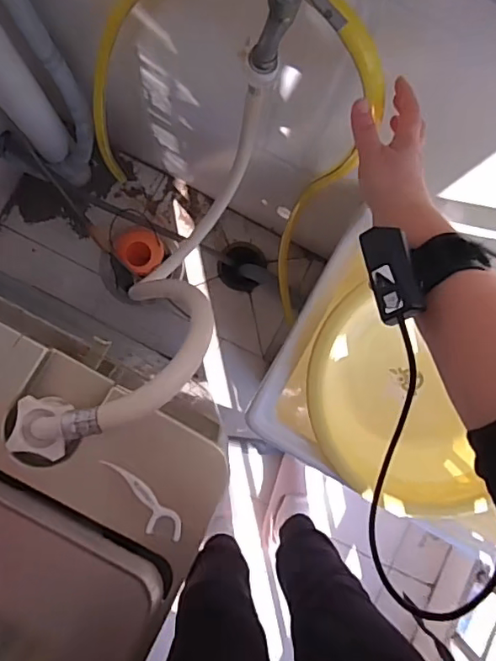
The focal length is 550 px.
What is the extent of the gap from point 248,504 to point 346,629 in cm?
49.7

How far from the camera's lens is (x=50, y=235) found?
1303 mm

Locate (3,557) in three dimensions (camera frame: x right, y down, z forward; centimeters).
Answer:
(-15.4, 14.3, 36.5)

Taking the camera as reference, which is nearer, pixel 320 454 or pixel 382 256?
pixel 382 256

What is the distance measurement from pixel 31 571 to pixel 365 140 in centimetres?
41.2

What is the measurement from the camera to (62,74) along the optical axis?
2.945ft

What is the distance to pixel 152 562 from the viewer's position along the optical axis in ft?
1.267

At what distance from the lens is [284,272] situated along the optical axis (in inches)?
47.63

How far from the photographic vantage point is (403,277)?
0.393 metres

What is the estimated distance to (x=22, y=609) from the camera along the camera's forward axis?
36.5 cm

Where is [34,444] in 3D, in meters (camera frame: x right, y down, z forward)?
(-0.140, 0.074, 0.373)

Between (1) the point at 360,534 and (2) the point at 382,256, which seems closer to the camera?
(2) the point at 382,256

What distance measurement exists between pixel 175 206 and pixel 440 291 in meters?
1.016

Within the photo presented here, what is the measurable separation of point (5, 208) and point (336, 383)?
2.854ft

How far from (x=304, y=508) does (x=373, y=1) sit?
3.368 feet

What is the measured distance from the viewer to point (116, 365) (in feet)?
1.624

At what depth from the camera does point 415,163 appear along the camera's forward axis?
46.1 centimetres

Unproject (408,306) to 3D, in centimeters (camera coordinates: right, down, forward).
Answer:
(11.5, -1.8, 38.8)

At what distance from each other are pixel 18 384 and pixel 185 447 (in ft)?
0.402

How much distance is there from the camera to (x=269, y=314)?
52.57 inches

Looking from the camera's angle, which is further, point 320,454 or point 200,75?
point 320,454

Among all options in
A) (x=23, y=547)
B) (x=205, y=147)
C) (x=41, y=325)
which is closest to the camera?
(x=23, y=547)

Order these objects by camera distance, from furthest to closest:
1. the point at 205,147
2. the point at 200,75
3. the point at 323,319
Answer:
the point at 205,147 → the point at 323,319 → the point at 200,75
